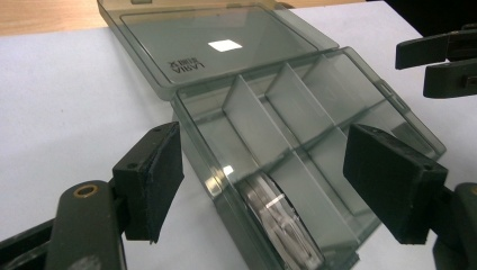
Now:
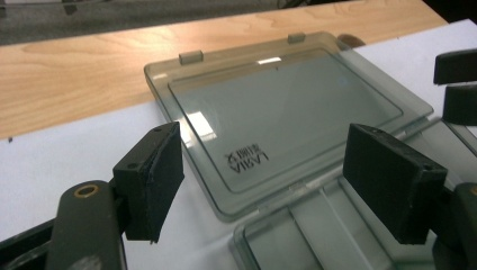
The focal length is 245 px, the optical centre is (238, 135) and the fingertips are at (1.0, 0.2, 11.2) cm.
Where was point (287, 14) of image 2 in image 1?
out of view
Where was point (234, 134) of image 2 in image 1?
[177, 51]
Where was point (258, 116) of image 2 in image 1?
[199, 44]
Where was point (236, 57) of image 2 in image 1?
[182, 4]
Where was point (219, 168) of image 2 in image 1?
[163, 69]
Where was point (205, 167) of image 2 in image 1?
[150, 67]
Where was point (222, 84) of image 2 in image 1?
[169, 21]
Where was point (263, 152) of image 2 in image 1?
[200, 63]
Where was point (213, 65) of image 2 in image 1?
[160, 7]
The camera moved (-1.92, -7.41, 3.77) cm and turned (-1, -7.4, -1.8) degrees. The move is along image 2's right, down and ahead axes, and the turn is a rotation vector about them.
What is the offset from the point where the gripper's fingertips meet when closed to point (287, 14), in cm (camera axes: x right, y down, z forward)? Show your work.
In image 1: out of view, so can't triangulate
Depth by eye ≈ 31.7 cm
Right of the camera ≈ 6.4 cm
Down from the camera ≈ -15.8 cm
From the fingertips = (right, down, depth) − fingertips = (6.4, -15.8, 31.7) − (1.0, 0.2, 11.2) = (5.4, -16.0, 20.5) cm
Between the fingers? no
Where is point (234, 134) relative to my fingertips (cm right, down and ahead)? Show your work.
In image 1: (177, 51)
Lens distortion: small
Without the rotation = (177, 51) rotated by (1, 7.4, 1.8) degrees = (212, 47)
Disparity in y = 47 − 134 = -87 px
Pixels from centre = 47 − 135 = -88 px
Depth = (focal length × move down − pixels from centre × move ahead) / disparity = (245 × (-7.41) − (-88) × 3.77) / (-87) = (-1815.45 − (-331.76)) / (-87) = -1483.69 / (-87) = 17.1 cm
Right of the camera = (x − centre x) × depth / focal length = (234 − 238) × 17.1 / 245 = -0.3 cm
Down from the camera = (y − centre y) × depth / focal length = (134 − 135) × 17.1 / 245 = -0.1 cm
From the fingertips = (right, down, depth) − fingertips = (-0.3, -0.1, 17.1) − (1.0, 0.2, 11.2) = (-1.3, -0.3, 5.9) cm
Between the fingers? no
